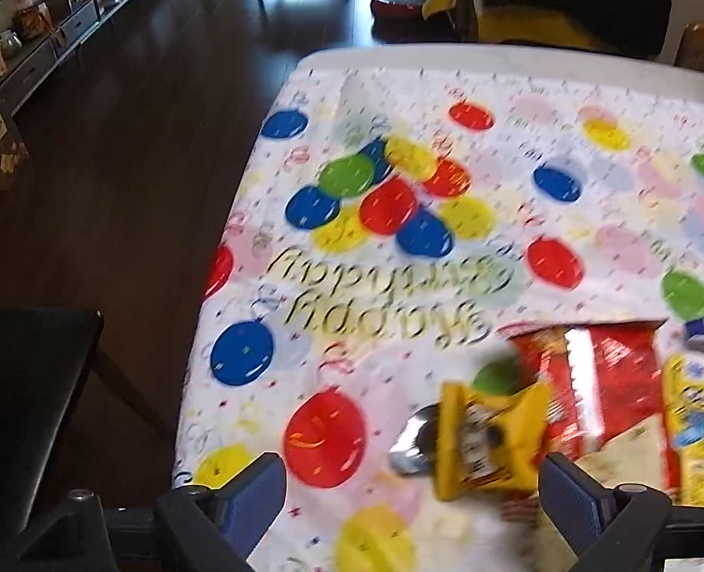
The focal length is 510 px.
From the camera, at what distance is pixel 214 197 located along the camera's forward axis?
1534 mm

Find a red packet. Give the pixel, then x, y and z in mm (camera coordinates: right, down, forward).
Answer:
(597, 381), at (119, 45, 228)

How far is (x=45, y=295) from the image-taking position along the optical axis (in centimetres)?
132.8

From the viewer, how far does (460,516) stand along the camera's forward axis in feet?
0.732

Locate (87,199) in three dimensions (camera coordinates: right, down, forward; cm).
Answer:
(-91.6, -31.5, 160.1)

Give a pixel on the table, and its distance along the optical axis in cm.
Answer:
[432, 60], 52.1 cm

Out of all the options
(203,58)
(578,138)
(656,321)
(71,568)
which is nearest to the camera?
(71,568)

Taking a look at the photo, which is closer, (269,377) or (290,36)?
(269,377)

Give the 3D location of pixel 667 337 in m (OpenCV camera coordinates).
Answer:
(0.195, 0.029, 0.277)

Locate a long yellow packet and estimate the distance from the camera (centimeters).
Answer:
(696, 423), 23.0 centimeters

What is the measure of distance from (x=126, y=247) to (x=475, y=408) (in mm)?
1412

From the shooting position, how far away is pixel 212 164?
164.9 cm

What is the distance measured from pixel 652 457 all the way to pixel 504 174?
25.6 centimetres

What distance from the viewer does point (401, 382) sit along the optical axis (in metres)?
0.273

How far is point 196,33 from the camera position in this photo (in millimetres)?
2496

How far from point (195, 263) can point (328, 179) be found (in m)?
1.056

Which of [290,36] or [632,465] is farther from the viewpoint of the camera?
[290,36]

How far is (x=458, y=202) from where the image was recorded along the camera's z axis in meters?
0.366

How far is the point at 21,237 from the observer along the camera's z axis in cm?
150.6

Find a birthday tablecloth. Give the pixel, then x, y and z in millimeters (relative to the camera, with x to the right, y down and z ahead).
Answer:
(611, 210), at (196, -62, 356)

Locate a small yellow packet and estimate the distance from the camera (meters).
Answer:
(491, 437), 0.215 meters

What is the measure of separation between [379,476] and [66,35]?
290.6cm
